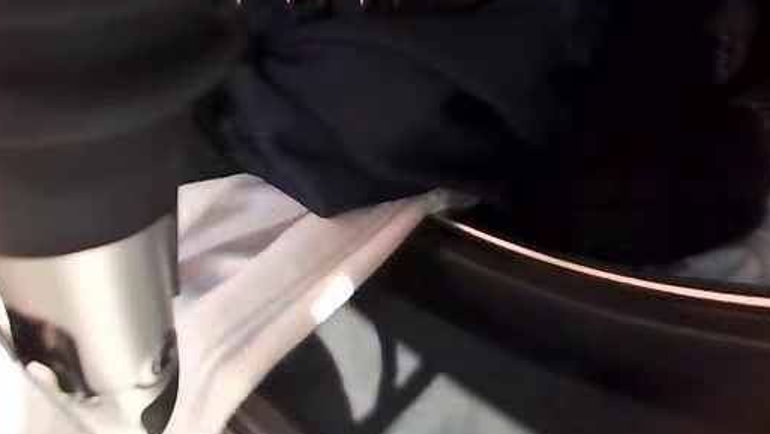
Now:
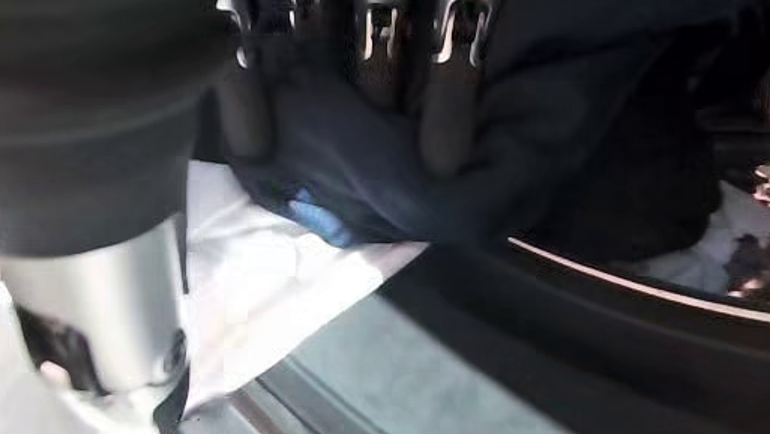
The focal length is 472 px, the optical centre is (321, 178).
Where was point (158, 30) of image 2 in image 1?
on the gripper
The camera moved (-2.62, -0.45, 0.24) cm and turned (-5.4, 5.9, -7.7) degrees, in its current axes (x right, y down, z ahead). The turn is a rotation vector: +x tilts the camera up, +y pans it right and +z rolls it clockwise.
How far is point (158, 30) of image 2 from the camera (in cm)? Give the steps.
In image 1: it moves with the camera, so can't triangulate
Depth by eye: about 5.7 cm
